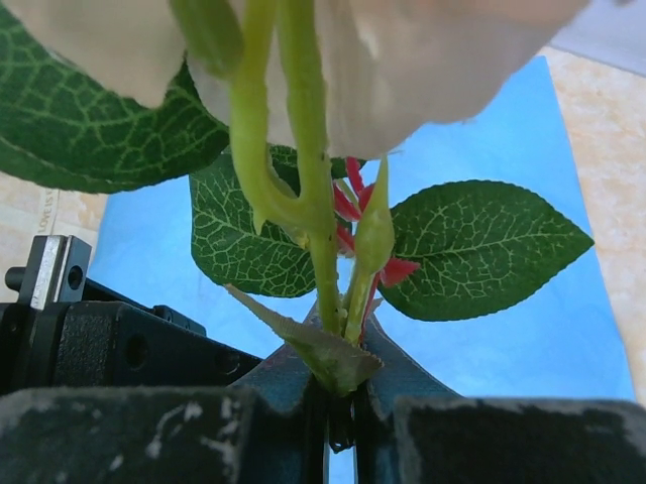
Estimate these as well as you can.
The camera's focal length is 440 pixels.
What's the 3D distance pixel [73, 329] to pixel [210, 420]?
approx. 3.3 in
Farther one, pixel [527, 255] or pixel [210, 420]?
pixel [527, 255]
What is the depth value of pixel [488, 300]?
approx. 4.7 in
